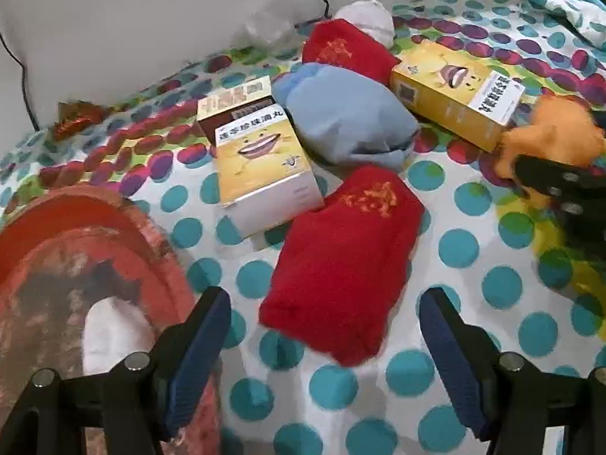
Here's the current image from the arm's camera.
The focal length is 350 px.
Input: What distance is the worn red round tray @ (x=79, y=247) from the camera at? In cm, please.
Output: around 22.9 cm
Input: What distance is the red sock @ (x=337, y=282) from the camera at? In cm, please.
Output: around 13.8 cm
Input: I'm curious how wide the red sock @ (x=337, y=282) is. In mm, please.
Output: around 61 mm
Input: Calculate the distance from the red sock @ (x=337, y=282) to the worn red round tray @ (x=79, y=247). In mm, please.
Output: around 222 mm
